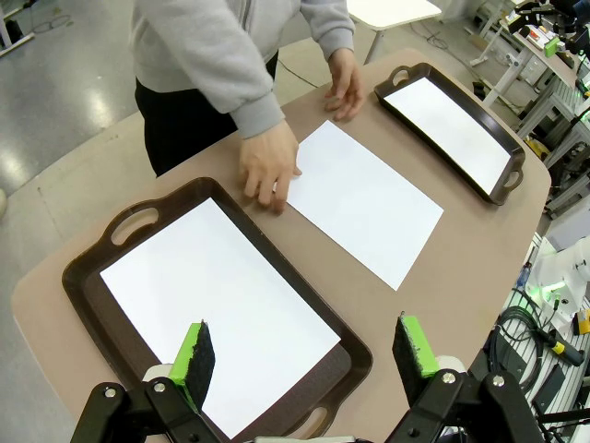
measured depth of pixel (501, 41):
3.184 m
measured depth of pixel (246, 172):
0.514 m
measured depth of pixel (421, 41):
2.584 m
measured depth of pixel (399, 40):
2.495 m
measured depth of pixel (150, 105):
0.651 m
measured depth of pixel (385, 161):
0.635 m
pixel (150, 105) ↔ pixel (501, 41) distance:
4.420 m
